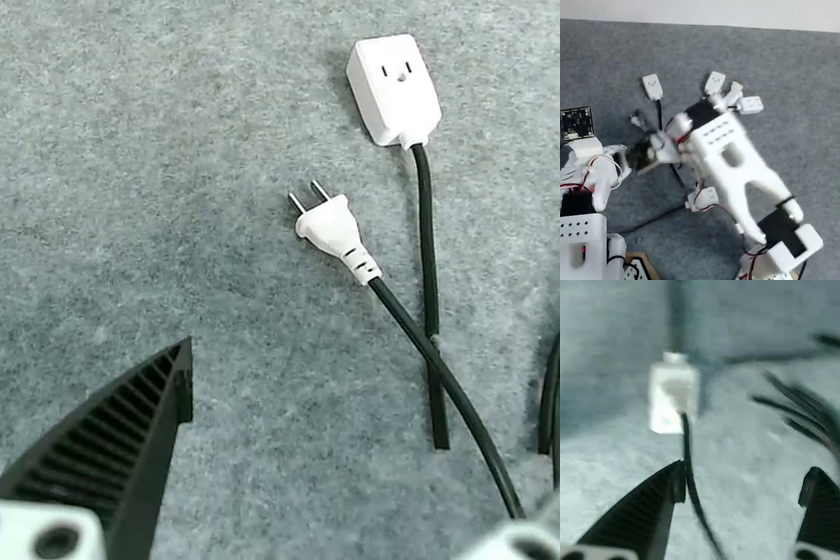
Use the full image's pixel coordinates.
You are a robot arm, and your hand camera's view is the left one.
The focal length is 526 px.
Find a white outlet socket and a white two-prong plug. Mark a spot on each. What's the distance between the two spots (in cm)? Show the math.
White outlet socket: pixel (392, 89), depth ≈ 23.8 cm
White two-prong plug: pixel (327, 220), depth ≈ 21.8 cm
Gap across the image ≈ 7.0 cm
Depth gap = 23.8 - 21.8 = 2.0 cm
Total distance = √(gap across the image² + depth gap²) = √(7.0² + 2.0²) = 7.3 cm
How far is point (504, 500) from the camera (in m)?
0.185
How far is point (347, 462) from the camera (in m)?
0.194
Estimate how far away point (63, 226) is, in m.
0.228
